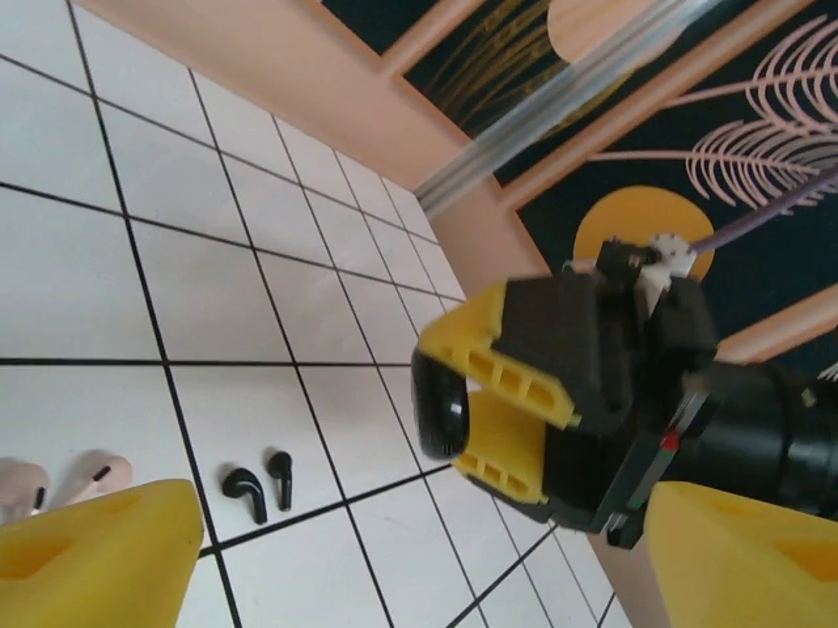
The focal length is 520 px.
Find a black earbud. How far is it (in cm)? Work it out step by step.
Location: (240, 484)
Opposite edges: (229, 475), (265, 507)
Span in pixels = √((265 - 229)² + (507 - 475)²) = 48 px
True span ≈ 2.6 cm
Distance = focal length × true span / span in pixels = 520 × 2.6 / 48 = 28.2 cm
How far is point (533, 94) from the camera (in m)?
0.758
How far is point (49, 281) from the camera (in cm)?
25.0
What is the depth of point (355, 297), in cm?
48.3
